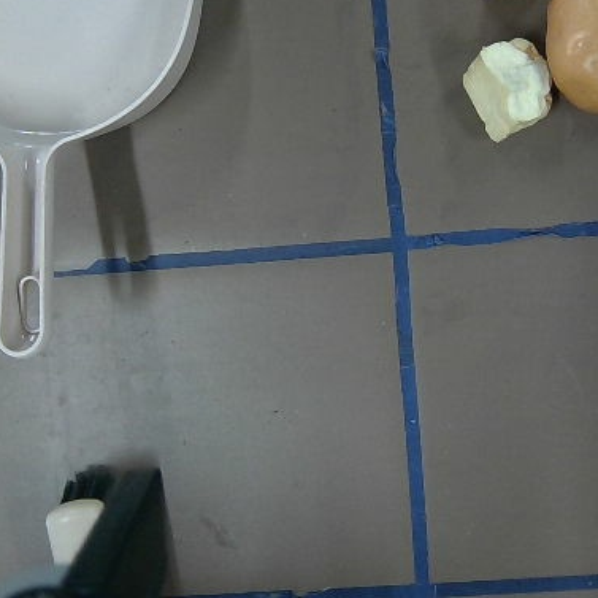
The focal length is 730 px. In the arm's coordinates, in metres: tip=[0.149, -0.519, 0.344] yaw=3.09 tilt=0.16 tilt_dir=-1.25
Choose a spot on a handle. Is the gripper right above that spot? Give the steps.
Handle: pixel (26, 229)
Going straight down, the gripper lands at: (377, 329)
Offset right in the image ≈ -0.217 m
Offset up in the image ≈ 0.071 m
Image right, in the arm's axes = (cos(yaw), sin(yaw)) = (cos(3.09), sin(3.09)) = (-0.999, 0.052)
Image up, in the arm's axes = (-sin(yaw), cos(yaw)) = (-0.052, -0.999)
Move = offset right × image right + offset up × image up = -0.217 × (-0.999, 0.052) + 0.071 × (-0.052, -0.999) = (0.213, -0.082) m
Goal = tip + move = (0.149, -0.519) + (0.213, -0.082) = (0.362, -0.601) m
Length of the move = √(0.213² + (-0.082)²) = 0.228 m
Lined up (within 0.02 m)? 0.228 ≥ 0.02, so no
